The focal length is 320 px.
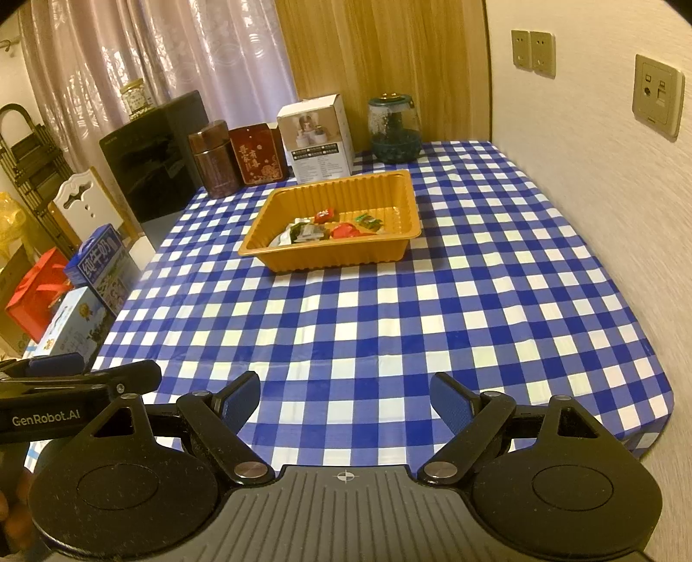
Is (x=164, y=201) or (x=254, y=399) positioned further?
(x=164, y=201)

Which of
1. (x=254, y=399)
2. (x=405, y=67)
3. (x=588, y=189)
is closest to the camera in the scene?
(x=254, y=399)

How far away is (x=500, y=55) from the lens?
0.543 m

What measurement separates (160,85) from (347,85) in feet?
4.214

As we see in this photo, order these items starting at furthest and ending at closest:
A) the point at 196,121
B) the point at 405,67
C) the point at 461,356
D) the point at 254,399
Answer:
1. the point at 196,121
2. the point at 405,67
3. the point at 461,356
4. the point at 254,399

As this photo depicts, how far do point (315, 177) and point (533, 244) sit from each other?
510mm

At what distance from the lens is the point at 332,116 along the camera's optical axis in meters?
0.616

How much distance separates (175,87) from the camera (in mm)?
1280

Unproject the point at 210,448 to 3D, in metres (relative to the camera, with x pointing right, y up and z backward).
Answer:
(-0.030, -0.033, -0.063)

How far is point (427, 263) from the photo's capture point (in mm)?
472

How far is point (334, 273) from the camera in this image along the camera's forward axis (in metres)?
0.495

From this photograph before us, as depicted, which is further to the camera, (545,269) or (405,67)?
(405,67)

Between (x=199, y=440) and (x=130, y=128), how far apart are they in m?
1.135

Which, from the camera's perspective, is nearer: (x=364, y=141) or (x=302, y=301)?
(x=302, y=301)

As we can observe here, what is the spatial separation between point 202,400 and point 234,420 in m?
0.014

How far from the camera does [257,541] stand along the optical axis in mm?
38

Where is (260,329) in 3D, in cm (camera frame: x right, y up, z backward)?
(-11.9, -4.1, -44.1)

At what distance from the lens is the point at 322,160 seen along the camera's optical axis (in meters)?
0.698

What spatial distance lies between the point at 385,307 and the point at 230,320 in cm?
22.8

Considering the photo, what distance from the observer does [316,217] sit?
59.6 centimetres

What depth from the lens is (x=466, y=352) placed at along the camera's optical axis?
353 millimetres

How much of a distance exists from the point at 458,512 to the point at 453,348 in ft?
1.102

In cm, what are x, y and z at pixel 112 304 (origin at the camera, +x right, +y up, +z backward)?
(-78.8, -1.6, -89.2)
